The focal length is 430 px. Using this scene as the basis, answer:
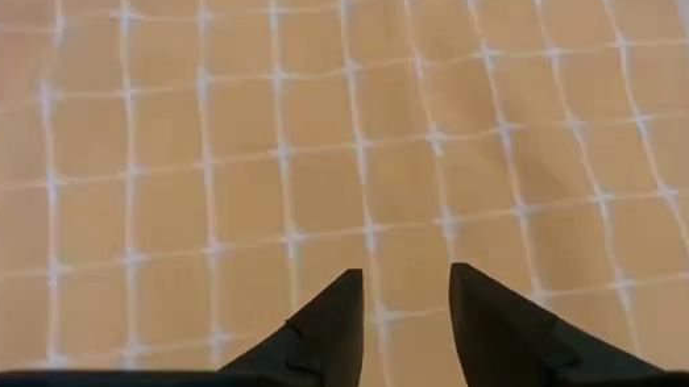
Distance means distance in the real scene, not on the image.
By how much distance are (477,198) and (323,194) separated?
0.204ft

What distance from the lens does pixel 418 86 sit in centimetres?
18.4

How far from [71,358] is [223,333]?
0.181ft

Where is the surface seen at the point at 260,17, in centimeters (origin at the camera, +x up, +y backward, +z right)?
(7.7, -19.4, -3.7)

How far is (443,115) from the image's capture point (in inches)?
7.09

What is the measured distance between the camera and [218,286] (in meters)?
0.163

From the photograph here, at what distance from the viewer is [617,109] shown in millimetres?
180

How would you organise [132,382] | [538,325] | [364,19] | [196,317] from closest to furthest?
1. [132,382]
2. [538,325]
3. [196,317]
4. [364,19]

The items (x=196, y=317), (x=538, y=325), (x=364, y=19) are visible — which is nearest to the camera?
(x=538, y=325)

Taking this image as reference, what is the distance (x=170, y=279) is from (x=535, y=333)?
13.8 cm

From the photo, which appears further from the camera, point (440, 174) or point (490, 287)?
point (440, 174)

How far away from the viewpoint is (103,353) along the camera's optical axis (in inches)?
6.17

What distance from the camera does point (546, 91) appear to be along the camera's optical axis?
0.599 feet

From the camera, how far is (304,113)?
0.181m

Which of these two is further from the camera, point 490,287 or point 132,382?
point 490,287

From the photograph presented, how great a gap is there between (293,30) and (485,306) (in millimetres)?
154

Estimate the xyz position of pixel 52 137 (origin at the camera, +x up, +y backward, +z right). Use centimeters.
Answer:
(2.3, -18.0, -11.9)

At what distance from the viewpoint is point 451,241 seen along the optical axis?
16.6 centimetres

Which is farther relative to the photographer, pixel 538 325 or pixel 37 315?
pixel 37 315

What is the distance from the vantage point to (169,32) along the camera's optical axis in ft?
0.630

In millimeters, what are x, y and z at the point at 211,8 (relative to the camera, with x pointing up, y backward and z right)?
(82, -195, -59)

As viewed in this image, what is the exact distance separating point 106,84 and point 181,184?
2.21 inches

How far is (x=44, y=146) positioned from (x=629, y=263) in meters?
0.240
